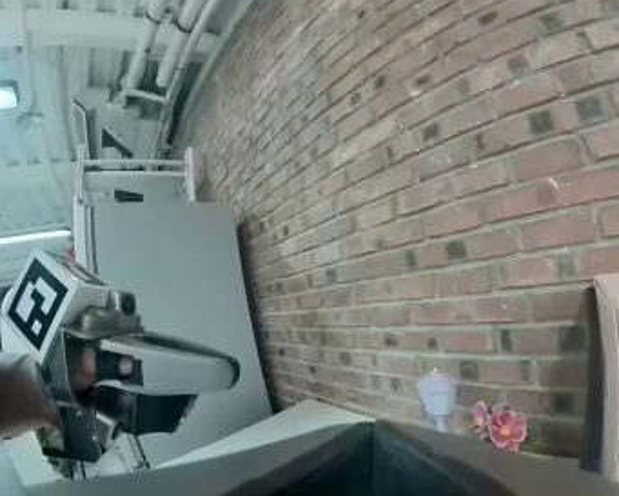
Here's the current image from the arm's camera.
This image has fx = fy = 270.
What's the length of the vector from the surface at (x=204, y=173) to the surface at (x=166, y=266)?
That's roughly 85.4 cm.

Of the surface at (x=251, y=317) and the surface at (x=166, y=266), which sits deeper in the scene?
Farther: the surface at (x=251, y=317)

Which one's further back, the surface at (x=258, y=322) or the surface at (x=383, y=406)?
That would be the surface at (x=258, y=322).

